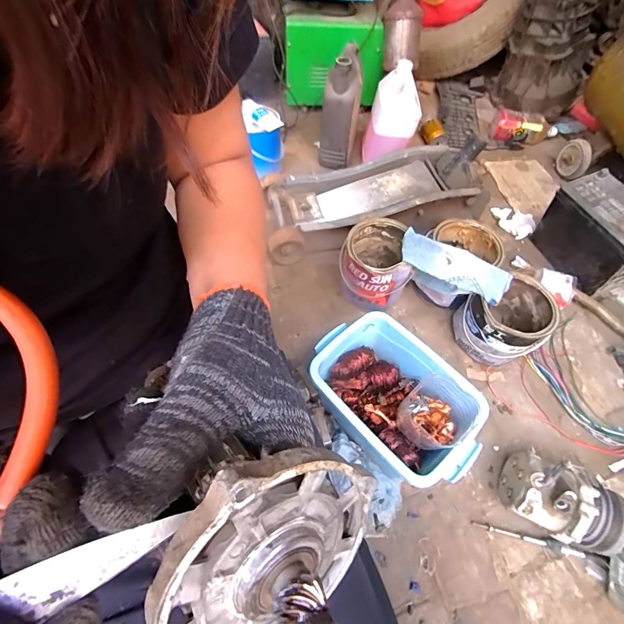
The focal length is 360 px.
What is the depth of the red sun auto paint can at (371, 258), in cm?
81.6
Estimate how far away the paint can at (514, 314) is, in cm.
75.7
